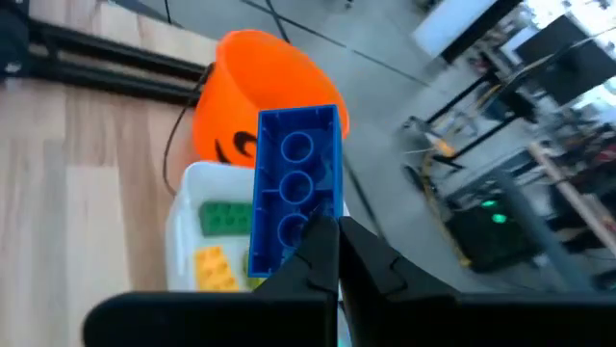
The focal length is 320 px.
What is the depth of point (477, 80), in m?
3.213
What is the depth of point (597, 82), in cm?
234.2
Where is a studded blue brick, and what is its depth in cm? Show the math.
Position in the image: (298, 169)
Edge pixels: (254, 188), (342, 194)
Size in the image = sqrt((342 - 254)^2 + (194 - 188)^2) = 88 px
Physical size: about 3.3 cm
Depth = focal length * physical size / size in the image = 320 * 3.3 / 88 = 12.0 cm
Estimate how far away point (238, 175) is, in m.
0.322
